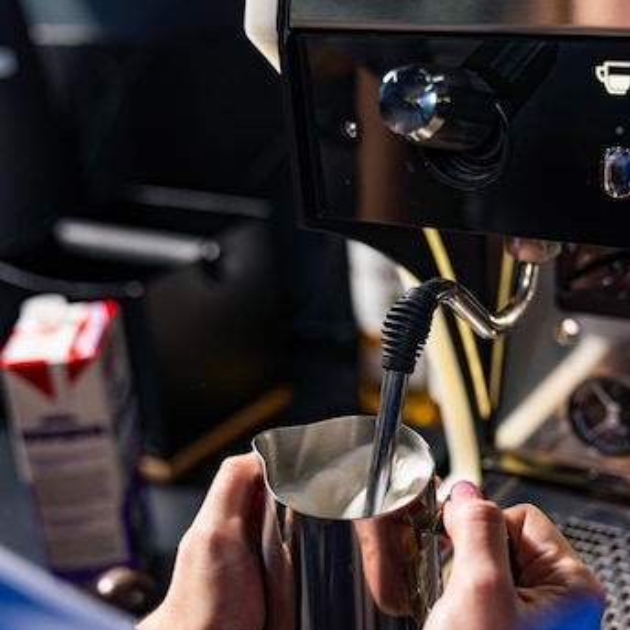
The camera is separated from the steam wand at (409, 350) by 34.0 in.
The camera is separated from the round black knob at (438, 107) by 34.6 in.
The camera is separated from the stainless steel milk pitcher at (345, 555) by 33.1 in.
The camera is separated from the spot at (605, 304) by 43.3 in.
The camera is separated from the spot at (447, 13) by 35.0 in.
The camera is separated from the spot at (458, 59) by 35.2 in.
